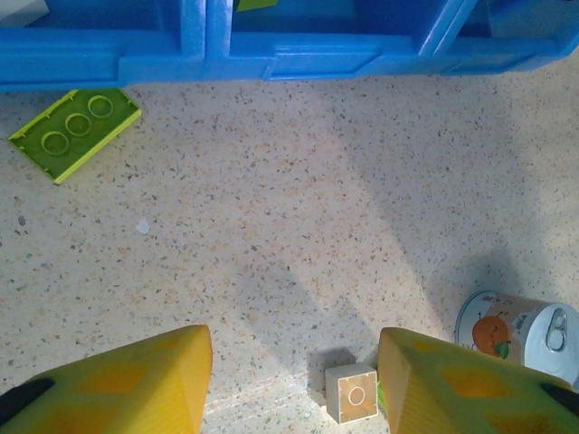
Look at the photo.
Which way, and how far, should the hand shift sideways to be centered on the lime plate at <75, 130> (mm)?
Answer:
From here, 125 mm left.
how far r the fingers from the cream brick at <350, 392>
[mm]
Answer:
178 mm.
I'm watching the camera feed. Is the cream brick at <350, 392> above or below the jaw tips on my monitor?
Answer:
In the photo, the cream brick at <350, 392> is below the jaw tips.
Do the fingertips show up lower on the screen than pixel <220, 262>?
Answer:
Yes.
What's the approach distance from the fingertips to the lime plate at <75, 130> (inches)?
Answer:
Roughly 5.1 in.
